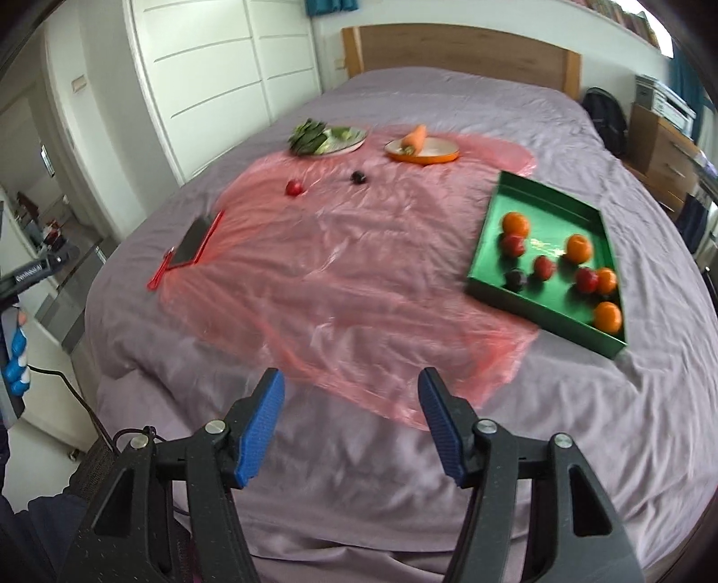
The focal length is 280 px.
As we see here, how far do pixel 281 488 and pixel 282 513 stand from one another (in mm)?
26

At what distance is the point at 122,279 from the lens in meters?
0.423

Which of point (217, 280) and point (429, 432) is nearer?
point (429, 432)

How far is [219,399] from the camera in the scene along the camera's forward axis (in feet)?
0.844

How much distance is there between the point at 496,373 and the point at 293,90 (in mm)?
1927

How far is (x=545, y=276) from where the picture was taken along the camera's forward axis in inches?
10.92

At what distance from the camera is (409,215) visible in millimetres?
391

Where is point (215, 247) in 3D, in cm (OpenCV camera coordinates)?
(-23.2, -9.1, 42.7)

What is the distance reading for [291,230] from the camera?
409 mm

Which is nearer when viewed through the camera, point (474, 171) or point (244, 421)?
point (244, 421)

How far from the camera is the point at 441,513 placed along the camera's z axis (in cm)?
16.7

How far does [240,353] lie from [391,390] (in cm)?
16.6

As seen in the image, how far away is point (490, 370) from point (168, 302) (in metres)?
0.427

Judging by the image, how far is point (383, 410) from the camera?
22.5 centimetres

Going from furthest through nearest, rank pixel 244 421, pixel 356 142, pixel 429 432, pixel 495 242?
pixel 356 142
pixel 495 242
pixel 429 432
pixel 244 421

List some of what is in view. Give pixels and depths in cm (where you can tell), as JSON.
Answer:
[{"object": "loose red fruit", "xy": [294, 187], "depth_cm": 47.8}, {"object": "green tray", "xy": [498, 197]}, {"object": "loose dark fruit", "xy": [358, 177], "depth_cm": 47.8}, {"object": "carrot", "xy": [415, 137], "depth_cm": 52.7}, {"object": "pink plastic sheet", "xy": [359, 278], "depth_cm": 32.5}]

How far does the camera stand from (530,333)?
23.7 centimetres

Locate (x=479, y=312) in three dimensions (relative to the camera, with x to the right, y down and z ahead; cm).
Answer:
(13.5, 1.3, 26.8)
